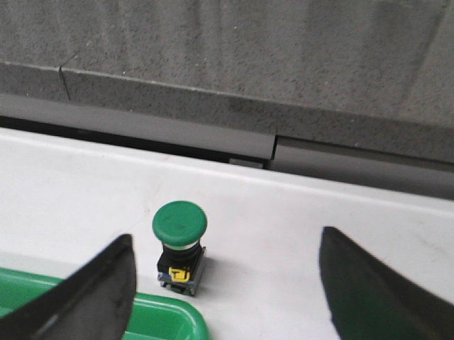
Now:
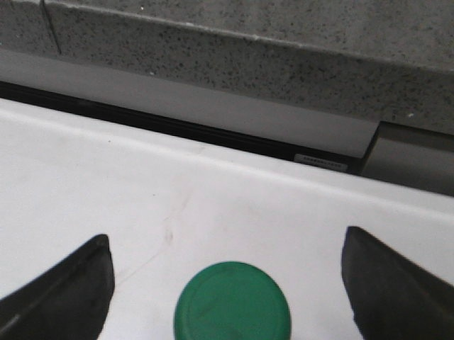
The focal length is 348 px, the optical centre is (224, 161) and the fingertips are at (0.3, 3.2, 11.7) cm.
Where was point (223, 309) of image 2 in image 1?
[175, 217]
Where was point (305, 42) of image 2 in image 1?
[221, 91]
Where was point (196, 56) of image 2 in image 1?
[159, 100]
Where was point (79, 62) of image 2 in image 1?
[82, 105]
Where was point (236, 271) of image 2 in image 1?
[181, 204]
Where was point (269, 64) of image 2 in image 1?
[202, 103]
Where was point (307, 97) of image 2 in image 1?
[227, 121]
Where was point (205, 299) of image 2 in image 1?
[166, 215]
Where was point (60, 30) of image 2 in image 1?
[71, 85]
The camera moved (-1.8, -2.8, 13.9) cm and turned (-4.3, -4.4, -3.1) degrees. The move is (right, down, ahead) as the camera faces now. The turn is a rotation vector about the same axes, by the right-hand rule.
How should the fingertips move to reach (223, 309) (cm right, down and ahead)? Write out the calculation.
In image 1: (175, 217)
Lens distortion: small
Without the rotation = (175, 217) rotated by (4.3, 4.4, 3.1) degrees = (200, 188)
Disparity in y = 188 − 309 = -121 px
Pixels from centre = 188 − 161 = 27 px
Depth = (focal length × move down − pixels from centre × move ahead) ÷ disparity = (348 × (-2.8) − 27 × 13.9) ÷ (-121) = (-974.4 − 375.3) ÷ (-121) = -1349.7 ÷ (-121) = 11.2 cm
Right of the camera = (x − centre x) × depth ÷ focal length = (223 − 224) × 11.2 ÷ 348 = 0.0 cm
Down from the camera = (y − centre y) × depth ÷ focal length = (309 − 161) × 11.2 ÷ 348 = 4.8 cm
From the fingertips = (right, down, depth) − fingertips = (0.0, 4.8, 11.2) − (0.3, 3.2, 11.7) = (-0.3, 1.6, -0.5) cm
Between the fingers? maybe
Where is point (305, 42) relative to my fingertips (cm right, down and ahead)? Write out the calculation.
In image 1: (221, 91)
Lens distortion: small
Without the rotation = (221, 91) rotated by (4.3, 4.4, 3.1) degrees = (253, 64)
Disparity in x = 253 − 305 = -52 px
Pixels from centre = 253 − 224 = 29 px
Depth = (focal length × move right − pixels from centre × move ahead) ÷ disparity = (348 × (-1.8) − 29 × 13.9) ÷ (-52) = (-626.4 − 403.1) ÷ (-52) = -1029.5 ÷ (-52) = 19.8 cm
Right of the camera = (x − centre x) × depth ÷ focal length = (305 − 224) × 19.8 ÷ 348 = 4.6 cm
Down from the camera = (y − centre y) × depth ÷ focal length = (42 − 161) × 19.8 ÷ 348 = -6.8 cm
From the fingertips = (right, down, depth) − fingertips = (4.6, -6.8, 19.8) − (0.3, 3.2, 11.7) = (4.3, -10.0, 8.1) cm
Between the fingers? no
